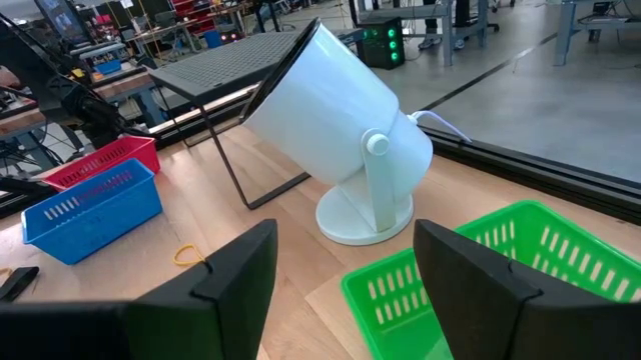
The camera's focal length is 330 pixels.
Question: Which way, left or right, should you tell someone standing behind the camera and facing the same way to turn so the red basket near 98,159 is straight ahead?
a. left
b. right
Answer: a

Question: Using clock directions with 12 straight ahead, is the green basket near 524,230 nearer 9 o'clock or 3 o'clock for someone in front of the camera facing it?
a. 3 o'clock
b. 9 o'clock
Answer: b

